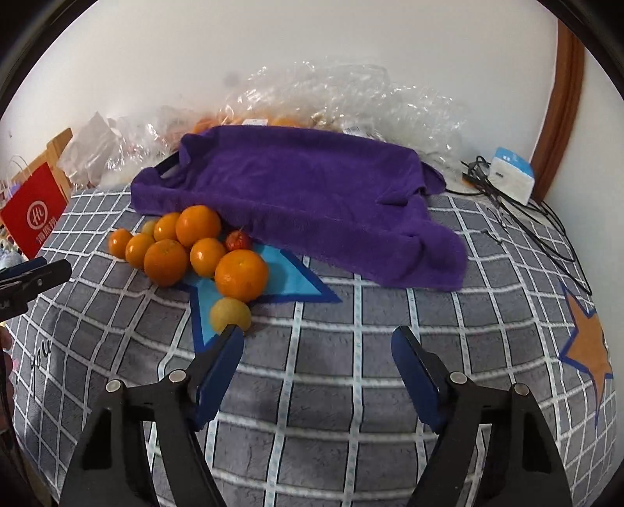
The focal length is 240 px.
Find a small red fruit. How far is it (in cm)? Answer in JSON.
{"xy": [239, 241], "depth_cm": 18.8}
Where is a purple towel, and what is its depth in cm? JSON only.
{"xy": [312, 194], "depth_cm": 25.2}
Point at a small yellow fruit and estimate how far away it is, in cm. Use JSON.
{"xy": [230, 313], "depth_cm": 14.4}
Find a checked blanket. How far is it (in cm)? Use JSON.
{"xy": [351, 390], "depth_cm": 13.1}
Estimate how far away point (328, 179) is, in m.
0.27
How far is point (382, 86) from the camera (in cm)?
32.4
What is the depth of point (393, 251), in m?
0.17
